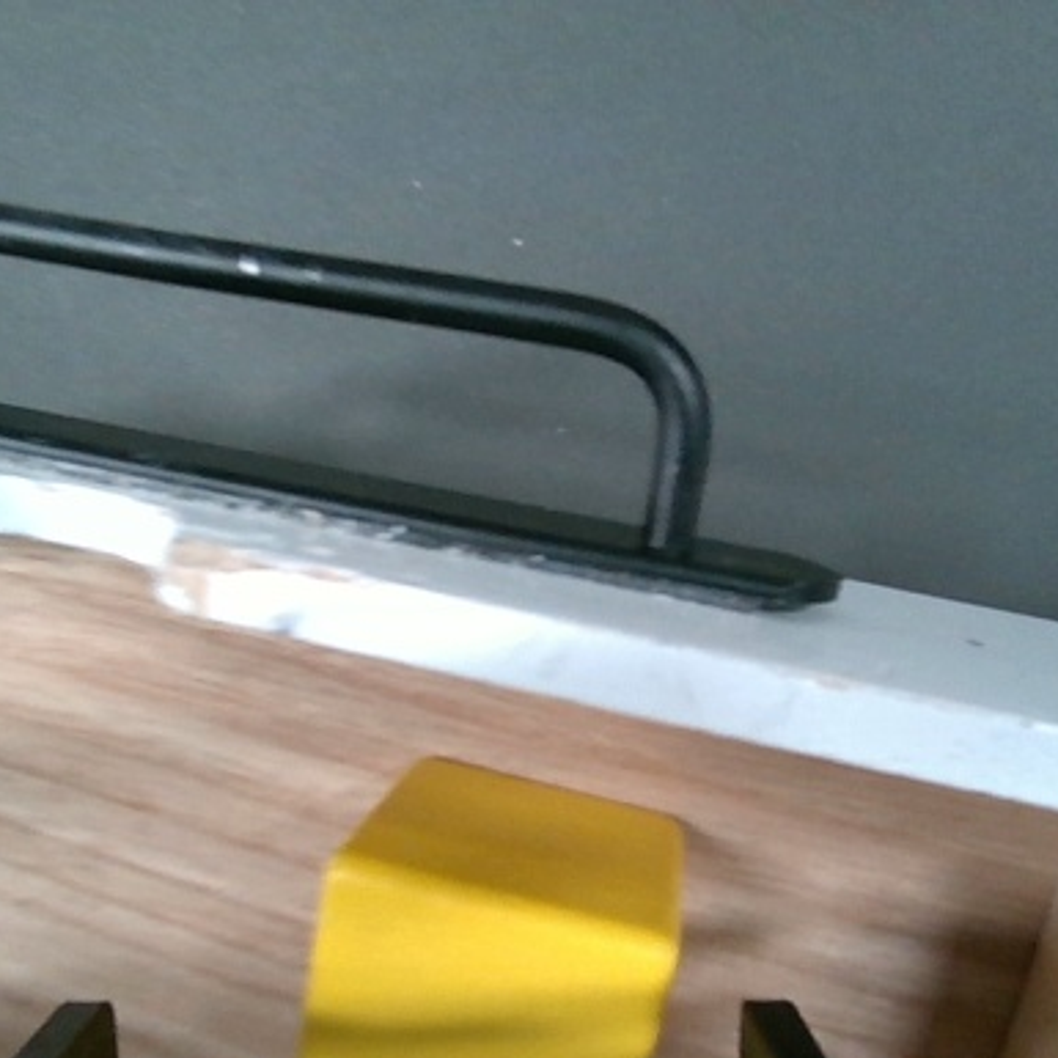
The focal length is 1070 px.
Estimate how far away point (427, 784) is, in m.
0.180
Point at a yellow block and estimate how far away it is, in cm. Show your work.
Pixel: (498, 932)
Endpoints: (314, 947), (658, 1033)
Size in the image = sqrt((658 - 314)**2 + (1033 - 947)**2) = 355 px
Physical size ~ 5.0 cm
Depth = focal length * physical size / size in the image = 1070 * 5.0 / 355 = 15.1 cm
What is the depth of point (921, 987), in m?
0.184
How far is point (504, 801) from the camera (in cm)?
17.8
